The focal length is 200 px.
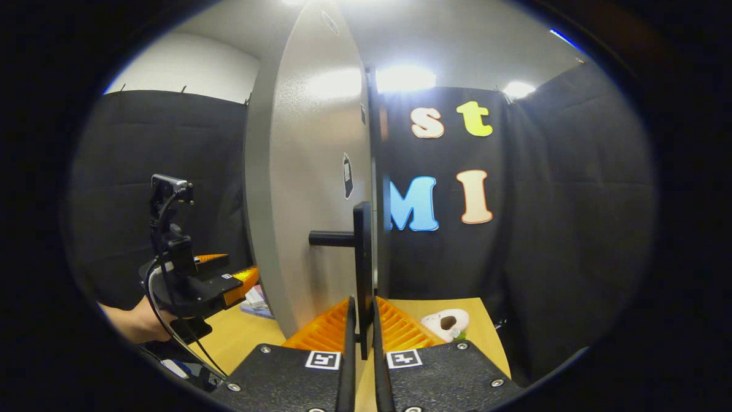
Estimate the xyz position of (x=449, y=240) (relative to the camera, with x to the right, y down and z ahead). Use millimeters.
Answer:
(397, 186, 857)

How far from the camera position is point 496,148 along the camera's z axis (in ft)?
2.781

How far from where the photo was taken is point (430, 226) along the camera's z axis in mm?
890

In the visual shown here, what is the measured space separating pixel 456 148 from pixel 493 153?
0.211 m

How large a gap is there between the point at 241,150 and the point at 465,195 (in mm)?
1021

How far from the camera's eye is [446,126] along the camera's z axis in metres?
0.949

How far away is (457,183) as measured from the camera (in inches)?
35.05

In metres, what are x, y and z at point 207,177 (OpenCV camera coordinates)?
(-0.624, -0.135, 0.578)

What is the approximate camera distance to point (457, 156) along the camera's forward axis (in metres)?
0.911

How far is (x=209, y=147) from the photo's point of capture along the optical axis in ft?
1.835

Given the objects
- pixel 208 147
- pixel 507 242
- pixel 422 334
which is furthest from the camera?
pixel 507 242

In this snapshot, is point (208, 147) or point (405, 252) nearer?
point (208, 147)

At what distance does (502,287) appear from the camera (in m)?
0.730

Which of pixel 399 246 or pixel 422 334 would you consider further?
pixel 399 246

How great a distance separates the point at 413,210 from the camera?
3.019 feet

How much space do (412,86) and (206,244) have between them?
149.8 centimetres

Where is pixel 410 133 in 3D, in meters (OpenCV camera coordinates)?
(0.245, -0.452, 0.994)

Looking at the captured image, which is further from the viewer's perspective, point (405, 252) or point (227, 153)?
point (405, 252)

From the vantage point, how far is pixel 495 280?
2.491 ft

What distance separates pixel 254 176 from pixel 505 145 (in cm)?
117.3

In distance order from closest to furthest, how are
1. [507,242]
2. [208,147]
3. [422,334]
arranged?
[422,334] → [208,147] → [507,242]

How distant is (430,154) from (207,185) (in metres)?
1.046

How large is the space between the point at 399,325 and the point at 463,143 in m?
1.070
